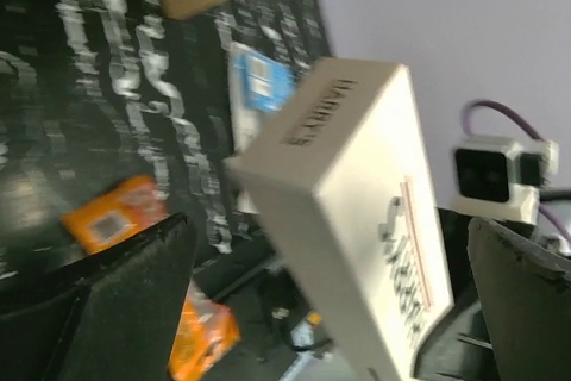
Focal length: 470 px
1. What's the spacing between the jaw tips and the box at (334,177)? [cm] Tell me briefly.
The gap from the gripper tips to the box at (334,177) is around 3.3 centimetres.
